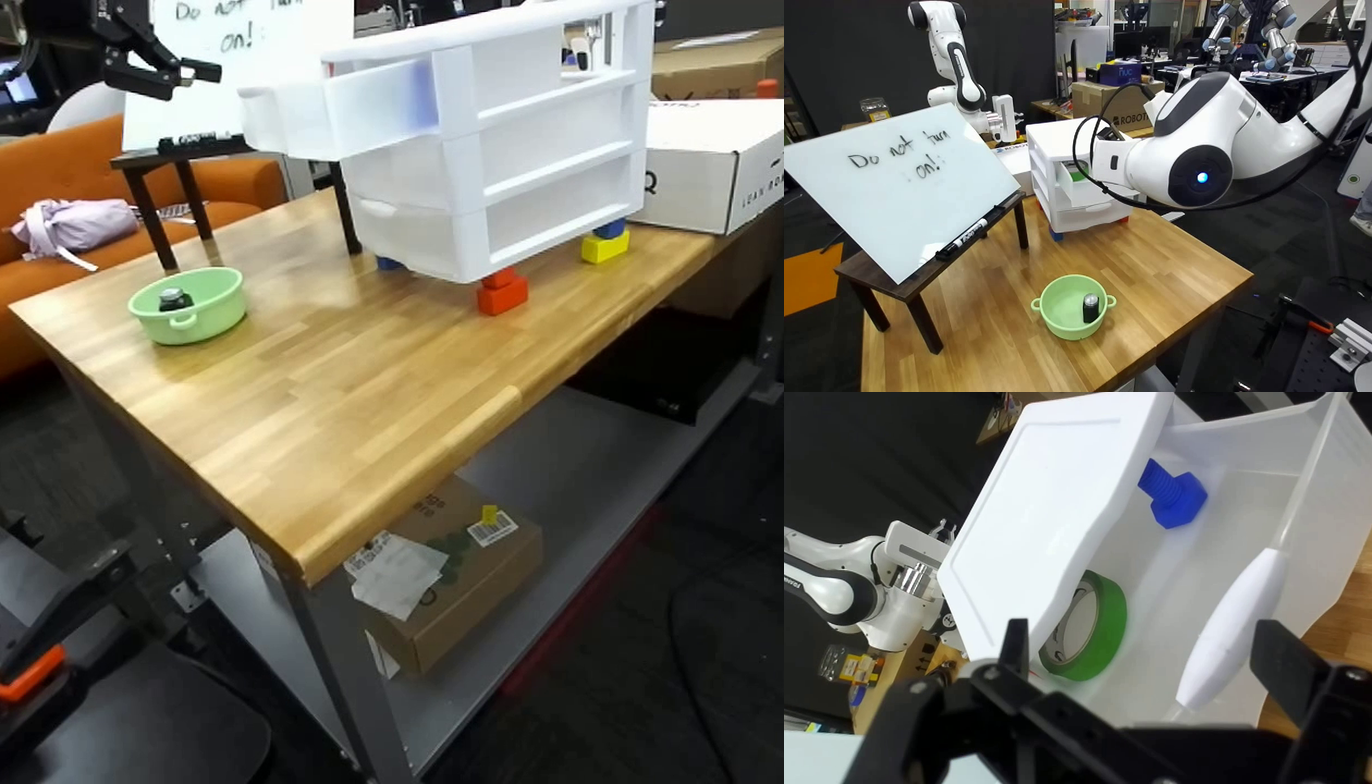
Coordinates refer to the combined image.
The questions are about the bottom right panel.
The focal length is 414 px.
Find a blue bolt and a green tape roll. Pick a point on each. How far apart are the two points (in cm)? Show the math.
Blue bolt: at (1178, 499), depth ≈ 33.9 cm
Green tape roll: at (1108, 627), depth ≈ 35.5 cm
Gap across the image ≈ 12.0 cm
Depth gap = 35.5 − 33.9 = 1.6 cm
Distance = √(gap across the image² + depth gap²) = √(12.0² + 1.6²) = 12.1 cm
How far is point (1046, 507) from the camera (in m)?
0.40
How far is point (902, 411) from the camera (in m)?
2.00
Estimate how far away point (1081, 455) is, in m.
0.39
